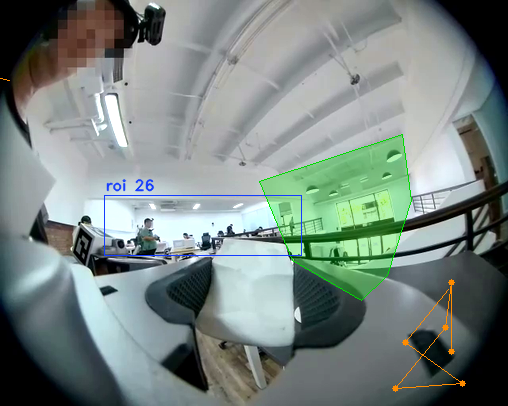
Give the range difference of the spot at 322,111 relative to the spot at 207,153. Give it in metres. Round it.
About -1.2 m.
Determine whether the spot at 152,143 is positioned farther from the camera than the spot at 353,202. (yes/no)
No.
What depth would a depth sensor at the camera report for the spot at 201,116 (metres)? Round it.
About 2.0 m.
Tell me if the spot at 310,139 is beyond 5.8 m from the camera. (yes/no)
No.
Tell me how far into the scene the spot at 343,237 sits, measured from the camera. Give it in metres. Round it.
About 0.8 m.
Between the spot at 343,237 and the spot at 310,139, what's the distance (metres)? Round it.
About 4.1 m.
